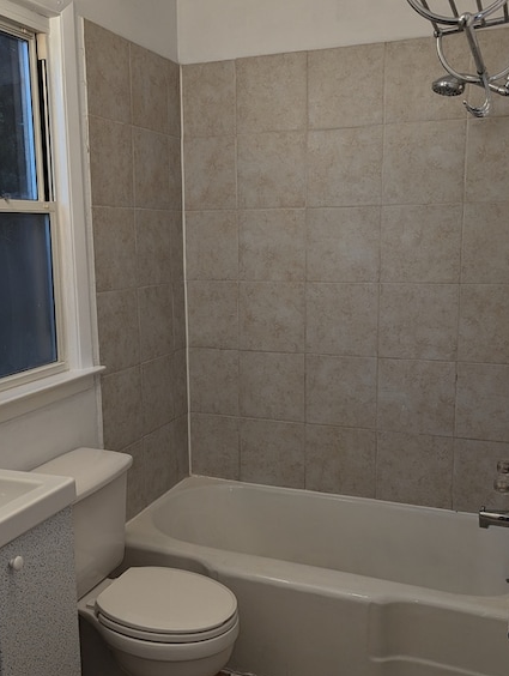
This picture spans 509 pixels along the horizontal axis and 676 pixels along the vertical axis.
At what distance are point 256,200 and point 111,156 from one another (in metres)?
0.69

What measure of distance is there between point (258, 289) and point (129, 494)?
1.00 meters

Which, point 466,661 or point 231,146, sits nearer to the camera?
point 466,661

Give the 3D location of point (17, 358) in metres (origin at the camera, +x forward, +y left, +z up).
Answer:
(2.18, 0.74, -0.07)

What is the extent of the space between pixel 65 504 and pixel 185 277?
1.55 metres

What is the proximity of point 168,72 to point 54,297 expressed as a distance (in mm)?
1140

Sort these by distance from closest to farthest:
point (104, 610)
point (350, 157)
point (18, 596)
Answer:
point (18, 596)
point (104, 610)
point (350, 157)

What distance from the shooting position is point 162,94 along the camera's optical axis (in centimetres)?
284

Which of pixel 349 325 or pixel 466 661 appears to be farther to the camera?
pixel 349 325

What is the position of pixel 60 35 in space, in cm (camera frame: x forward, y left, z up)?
(221, 61, 95)

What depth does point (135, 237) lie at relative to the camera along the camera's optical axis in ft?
8.82

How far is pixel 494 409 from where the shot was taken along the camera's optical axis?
275 cm

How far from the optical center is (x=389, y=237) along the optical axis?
2.80m

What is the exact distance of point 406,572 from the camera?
286cm

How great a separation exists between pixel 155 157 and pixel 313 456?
4.61ft

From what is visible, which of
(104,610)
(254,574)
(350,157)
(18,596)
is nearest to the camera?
(18,596)

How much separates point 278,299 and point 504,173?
99 centimetres

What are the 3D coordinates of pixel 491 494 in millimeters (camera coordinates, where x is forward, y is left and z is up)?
(2799, -920, -609)

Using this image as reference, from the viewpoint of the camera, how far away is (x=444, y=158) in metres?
2.68

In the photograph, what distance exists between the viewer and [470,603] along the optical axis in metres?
2.25

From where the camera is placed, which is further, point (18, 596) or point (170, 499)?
point (170, 499)

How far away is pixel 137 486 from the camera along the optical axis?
9.15 ft

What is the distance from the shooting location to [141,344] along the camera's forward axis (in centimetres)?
277
